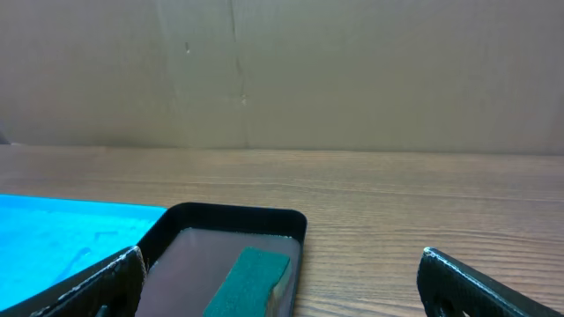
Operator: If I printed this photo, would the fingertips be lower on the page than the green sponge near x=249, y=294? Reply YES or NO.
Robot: NO.
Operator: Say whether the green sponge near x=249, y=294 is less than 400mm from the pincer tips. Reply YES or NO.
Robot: YES.
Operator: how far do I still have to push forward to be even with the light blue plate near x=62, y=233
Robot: That'd be 249mm.
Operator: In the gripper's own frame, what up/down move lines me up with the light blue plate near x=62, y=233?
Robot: The gripper should go 197mm down.
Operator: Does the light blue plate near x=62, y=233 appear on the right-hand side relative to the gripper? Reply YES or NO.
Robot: NO.
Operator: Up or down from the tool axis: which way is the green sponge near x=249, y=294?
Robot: It's down.
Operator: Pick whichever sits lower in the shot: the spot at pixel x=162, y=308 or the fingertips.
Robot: In the shot, the spot at pixel x=162, y=308 appears lower than the fingertips.
